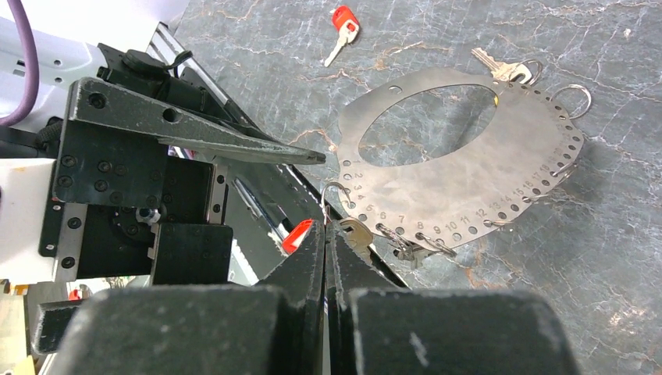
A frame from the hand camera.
Q: Tell me which of the surface at (581, 275) and the surface at (58, 116) sits nearer to the lens.
(A) the surface at (58, 116)
(B) the surface at (581, 275)
A: B
Q: Does the surface at (286, 191) appear closer to the camera than the surface at (603, 54) in this picture?
(A) Yes
(B) No
A: B
Q: What's the depth to the surface at (123, 32)?
(A) 26 inches
(B) 42 inches
(C) 68 inches
(D) 111 inches
A: A
Q: The surface at (603, 54) to the surface at (58, 116), how far?
(A) 8 inches
(B) 16 inches
(C) 32 inches
(D) 4 inches
A: B
